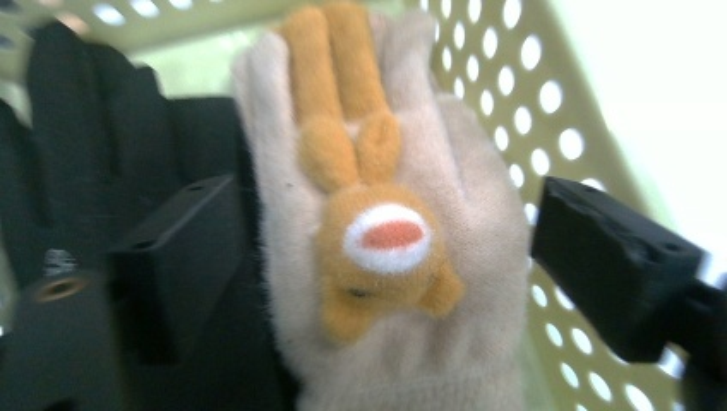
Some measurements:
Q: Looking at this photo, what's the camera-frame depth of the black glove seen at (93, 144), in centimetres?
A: Approximately 14.0 cm.
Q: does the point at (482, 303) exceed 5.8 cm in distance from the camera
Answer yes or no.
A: Yes.
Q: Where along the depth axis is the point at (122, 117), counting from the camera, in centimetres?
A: Approximately 14.4 cm.
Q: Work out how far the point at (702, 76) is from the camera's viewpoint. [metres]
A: Approximately 0.194 m.
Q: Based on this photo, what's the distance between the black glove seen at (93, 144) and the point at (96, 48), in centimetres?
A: Approximately 5.1 cm.
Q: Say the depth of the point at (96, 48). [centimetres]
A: Approximately 16.0 cm.
